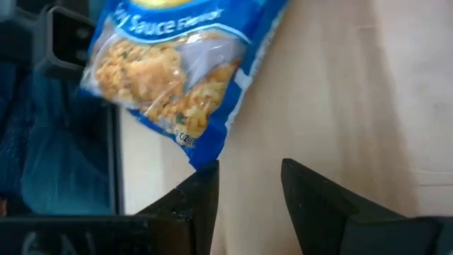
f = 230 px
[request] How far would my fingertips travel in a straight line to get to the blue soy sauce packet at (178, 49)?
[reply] 6.6 cm.
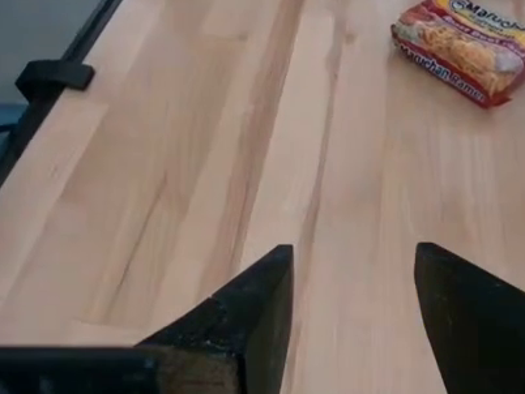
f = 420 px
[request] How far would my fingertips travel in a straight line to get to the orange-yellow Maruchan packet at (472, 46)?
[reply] 32.5 cm.
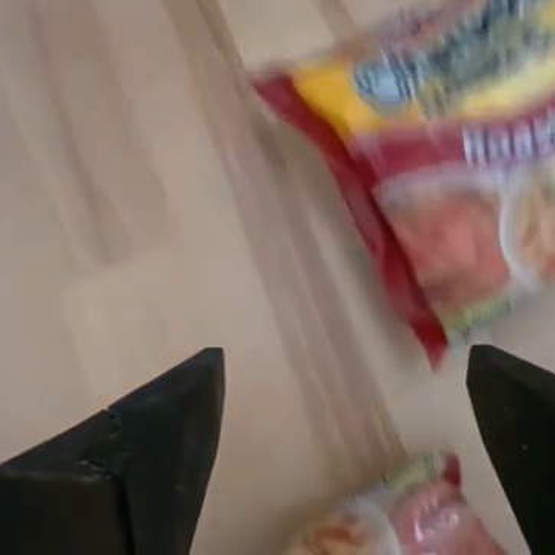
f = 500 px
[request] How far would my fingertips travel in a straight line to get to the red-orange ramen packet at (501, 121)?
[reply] 10.7 cm.
